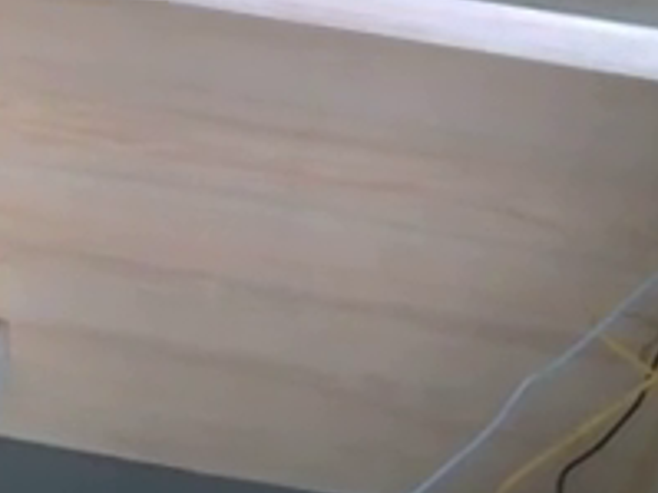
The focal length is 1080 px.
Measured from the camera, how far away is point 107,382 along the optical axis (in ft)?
3.768

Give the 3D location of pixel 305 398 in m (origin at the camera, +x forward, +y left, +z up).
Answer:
(1.134, 0.027, -0.156)

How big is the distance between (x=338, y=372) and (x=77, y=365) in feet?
0.906

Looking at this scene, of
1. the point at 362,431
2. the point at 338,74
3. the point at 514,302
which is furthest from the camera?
the point at 362,431

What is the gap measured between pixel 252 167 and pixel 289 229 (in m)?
0.075

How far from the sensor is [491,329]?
1.037 metres

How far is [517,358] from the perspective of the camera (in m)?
1.060

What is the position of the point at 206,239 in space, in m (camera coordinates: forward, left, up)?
(0.998, 0.115, 0.006)

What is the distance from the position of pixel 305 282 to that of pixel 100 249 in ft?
0.647

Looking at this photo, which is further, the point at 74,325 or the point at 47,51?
the point at 74,325

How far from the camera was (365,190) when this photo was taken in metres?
0.943

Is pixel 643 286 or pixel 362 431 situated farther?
pixel 362 431

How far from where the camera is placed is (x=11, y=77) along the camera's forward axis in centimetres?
89.0

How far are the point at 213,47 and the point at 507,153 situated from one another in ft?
0.852

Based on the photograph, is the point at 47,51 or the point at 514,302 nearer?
the point at 47,51

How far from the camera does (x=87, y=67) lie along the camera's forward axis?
0.879 meters

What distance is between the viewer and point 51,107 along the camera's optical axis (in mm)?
908

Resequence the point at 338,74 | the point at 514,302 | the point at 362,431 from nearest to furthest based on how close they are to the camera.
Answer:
the point at 338,74 < the point at 514,302 < the point at 362,431

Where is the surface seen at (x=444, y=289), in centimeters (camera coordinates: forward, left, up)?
(101.1, -10.5, -3.9)

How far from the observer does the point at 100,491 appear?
1189 mm

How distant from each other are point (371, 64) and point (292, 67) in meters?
0.064

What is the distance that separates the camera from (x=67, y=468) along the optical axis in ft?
3.942

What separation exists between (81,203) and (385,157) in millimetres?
285
